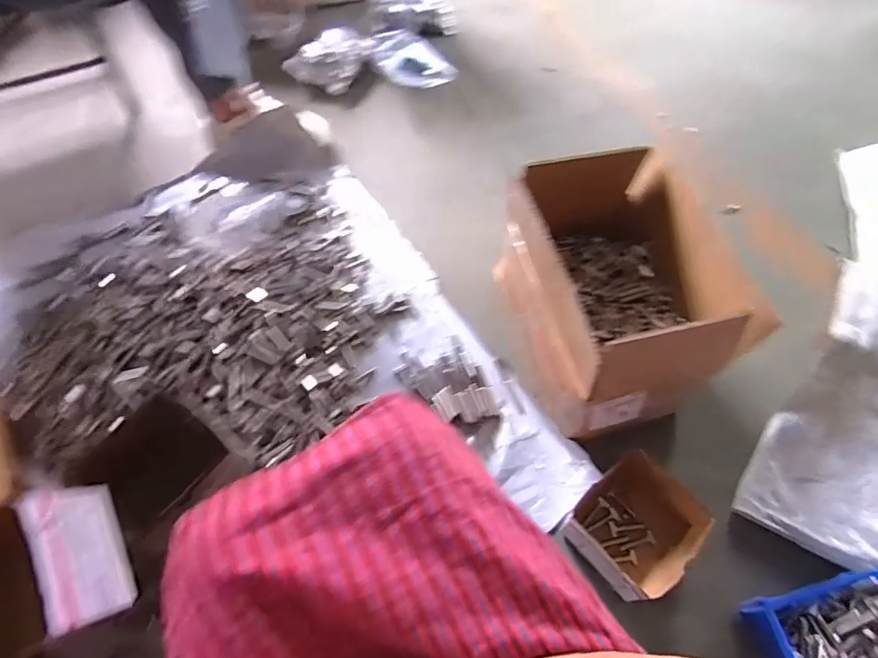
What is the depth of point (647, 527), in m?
0.649
